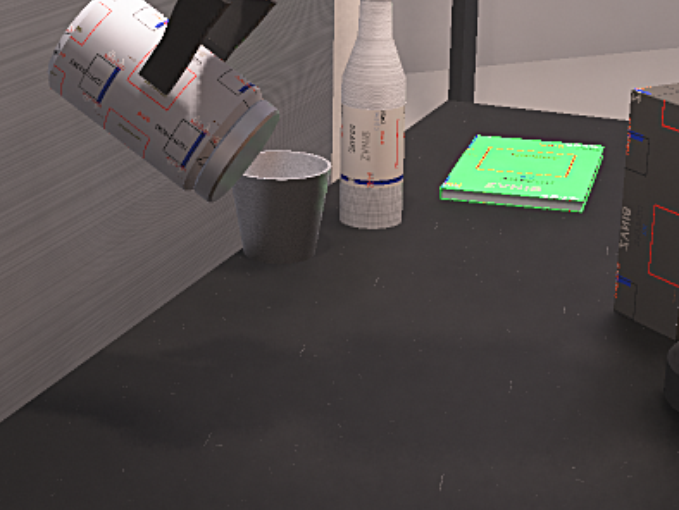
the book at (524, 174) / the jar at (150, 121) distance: 2 feet
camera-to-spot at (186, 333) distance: 4 feet
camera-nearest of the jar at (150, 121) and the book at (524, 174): the jar
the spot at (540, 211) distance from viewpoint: 5 feet
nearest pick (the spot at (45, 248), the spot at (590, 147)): the spot at (45, 248)
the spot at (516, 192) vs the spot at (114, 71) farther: the spot at (516, 192)
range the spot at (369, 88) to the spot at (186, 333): 1 foot
